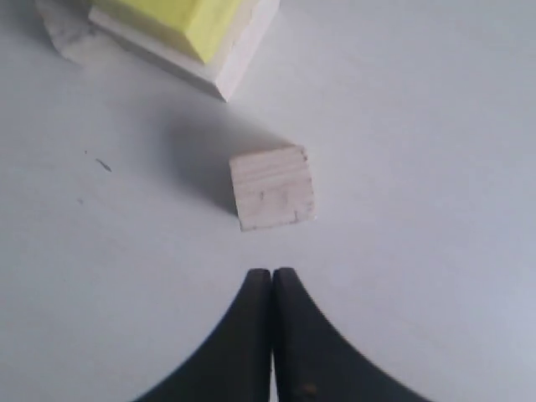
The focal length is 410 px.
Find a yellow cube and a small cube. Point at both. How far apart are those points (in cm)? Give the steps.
Yellow cube: at (193, 27), depth ≈ 17.8 cm
Small cube: at (272, 182), depth ≈ 26.2 cm
Gap across the image ≈ 7.5 cm
Depth gap = 26.2 − 17.8 = 8.4 cm
Total distance = √(gap across the image² + depth gap²) = √(7.5² + 8.4²) = 11.3 cm
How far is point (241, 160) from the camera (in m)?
0.262
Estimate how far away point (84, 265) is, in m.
0.316
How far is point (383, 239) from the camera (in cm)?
31.4
